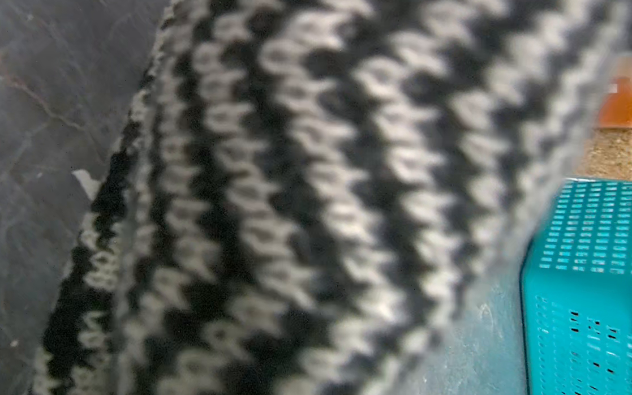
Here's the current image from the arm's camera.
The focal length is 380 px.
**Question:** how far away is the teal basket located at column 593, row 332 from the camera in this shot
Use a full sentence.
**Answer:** The range from the camera to the teal basket located at column 593, row 332 is 480 mm.

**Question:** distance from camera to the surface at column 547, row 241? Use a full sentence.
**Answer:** From where the picture was taken, the surface at column 547, row 241 is about 496 mm away.

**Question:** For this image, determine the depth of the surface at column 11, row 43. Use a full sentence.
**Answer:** Seen from the camera, the surface at column 11, row 43 lies at a depth of 65 mm.

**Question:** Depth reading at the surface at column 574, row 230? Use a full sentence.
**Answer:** Looking through the camera, the surface at column 574, row 230 is about 488 mm away.

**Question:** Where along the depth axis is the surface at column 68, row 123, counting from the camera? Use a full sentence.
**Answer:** The distance between the camera and the surface at column 68, row 123 comes out to 78 mm.

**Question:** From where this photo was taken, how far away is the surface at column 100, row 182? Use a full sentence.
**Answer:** By my estimate, the surface at column 100, row 182 is 87 mm from the camera.

